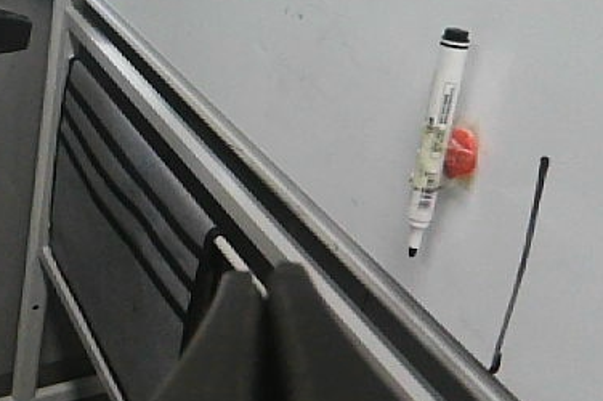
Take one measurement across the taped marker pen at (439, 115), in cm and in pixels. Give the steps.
True size ~ 13.9 cm
Edge pixels: (410, 255), (457, 29)
Apparent size = sqrt((457 - 410)**2 + (255 - 29)**2) = 231 px
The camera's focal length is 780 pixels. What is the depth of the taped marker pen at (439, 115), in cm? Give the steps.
Distance = focal length * true size / apparent size = 780 * 13.9 / 231 = 46.9 cm
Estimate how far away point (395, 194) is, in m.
0.494
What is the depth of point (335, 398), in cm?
7.7
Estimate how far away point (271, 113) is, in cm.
61.1
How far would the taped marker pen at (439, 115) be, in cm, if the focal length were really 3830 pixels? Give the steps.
Distance = focal length * true size / apparent size = 3830 * 13.9 / 231 = 230.5 cm
